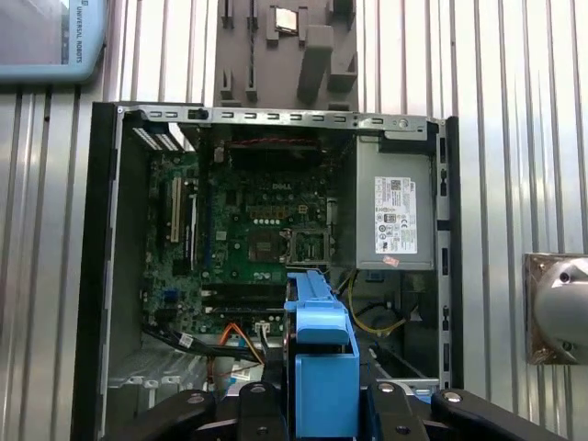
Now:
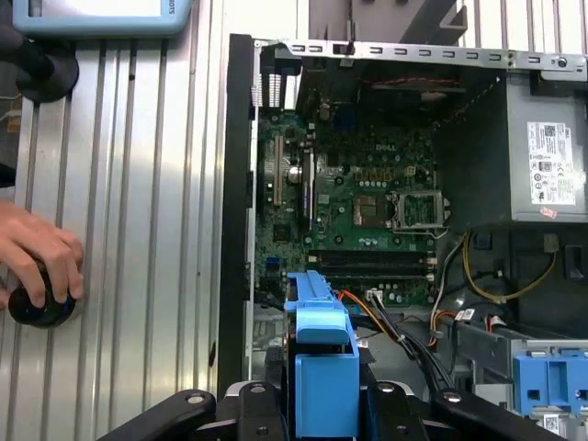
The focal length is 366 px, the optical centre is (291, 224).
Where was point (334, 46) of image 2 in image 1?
[189, 111]
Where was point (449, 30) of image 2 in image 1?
[342, 76]
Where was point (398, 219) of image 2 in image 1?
[290, 254]
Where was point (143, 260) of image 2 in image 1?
[54, 292]
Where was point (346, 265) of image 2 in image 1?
[239, 298]
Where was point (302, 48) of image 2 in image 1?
[159, 114]
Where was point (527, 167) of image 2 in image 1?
[373, 219]
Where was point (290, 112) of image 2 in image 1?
[192, 154]
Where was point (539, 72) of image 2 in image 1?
[383, 132]
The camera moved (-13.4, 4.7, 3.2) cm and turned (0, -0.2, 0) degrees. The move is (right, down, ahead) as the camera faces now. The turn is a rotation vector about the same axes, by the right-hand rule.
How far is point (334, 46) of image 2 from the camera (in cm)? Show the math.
In image 1: (189, 111)
Lens distortion: small
Without the rotation = (189, 111) rotated by (0, 0.2, 0) degrees = (190, 111)
Disparity in x = 190 - 334 = -144 px
Pixels from centre = 190 - 291 = -101 px
Depth = (focal length · move right - pixels from centre · move ahead) / disparity = (366 · (-13.4) - (-101) · 3.2) / (-144) = (-4904.4 - (-323.2)) / (-144) = -4581.2 / (-144) = 31.8 cm
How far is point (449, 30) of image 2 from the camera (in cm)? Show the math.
In image 1: (342, 76)
Lens distortion: small
Without the rotation = (342, 76) rotated by (0, 0.2, 0) degrees = (343, 76)
Disparity in x = 343 - 449 = -106 px
Pixels from centre = 343 - 291 = 52 px
Depth = (focal length · move right - pixels from centre · move ahead) / disparity = (366 · (-13.4) - 52 · 3.2) / (-106) = (-4904.4 - 166.4) / (-106) = -5070.8 / (-106) = 47.8 cm
